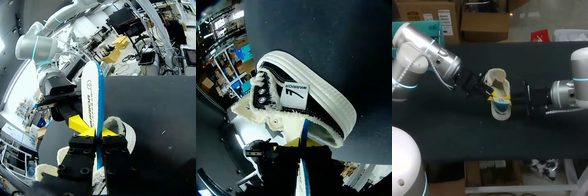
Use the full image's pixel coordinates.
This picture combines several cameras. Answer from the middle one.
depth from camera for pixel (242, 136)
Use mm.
2704 millimetres.
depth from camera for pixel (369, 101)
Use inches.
2.8 inches.
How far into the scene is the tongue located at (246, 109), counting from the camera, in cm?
16.3 centimetres.
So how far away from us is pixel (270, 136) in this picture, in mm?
2839 millimetres.
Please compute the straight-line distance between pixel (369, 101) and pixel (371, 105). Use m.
0.007 metres.
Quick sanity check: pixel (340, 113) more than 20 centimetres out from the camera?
No.
